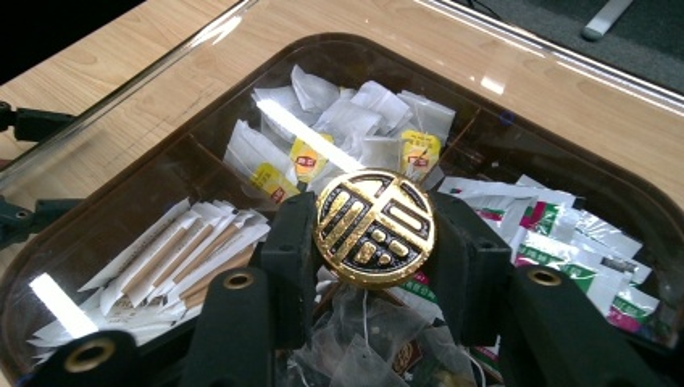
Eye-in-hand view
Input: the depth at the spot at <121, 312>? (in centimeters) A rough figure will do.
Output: Approximately 18 centimeters.
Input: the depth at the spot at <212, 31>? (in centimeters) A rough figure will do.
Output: Approximately 34 centimeters.
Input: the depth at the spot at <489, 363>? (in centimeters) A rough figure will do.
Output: Approximately 15 centimeters.
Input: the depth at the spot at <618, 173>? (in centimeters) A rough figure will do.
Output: Approximately 18 centimeters.
